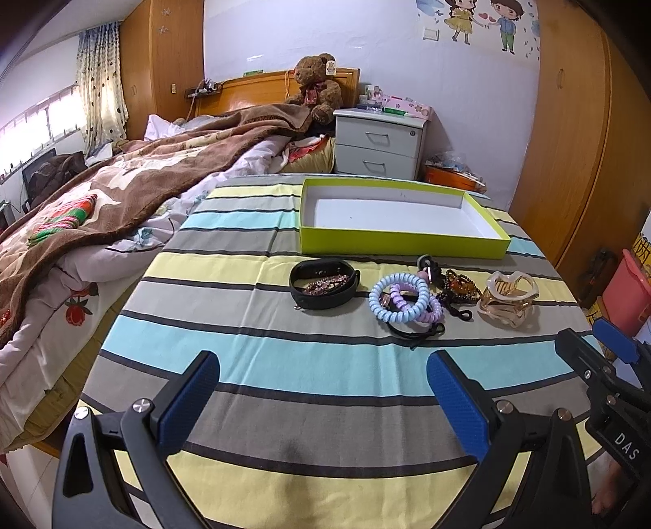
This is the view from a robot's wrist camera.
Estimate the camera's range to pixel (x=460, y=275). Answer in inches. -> 9.5 inches.
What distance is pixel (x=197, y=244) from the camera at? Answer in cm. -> 28.8 centimeters.
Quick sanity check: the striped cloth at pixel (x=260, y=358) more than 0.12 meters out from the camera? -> Yes.
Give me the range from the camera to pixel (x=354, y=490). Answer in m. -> 0.110 meters.
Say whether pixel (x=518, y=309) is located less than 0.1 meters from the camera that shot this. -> No.
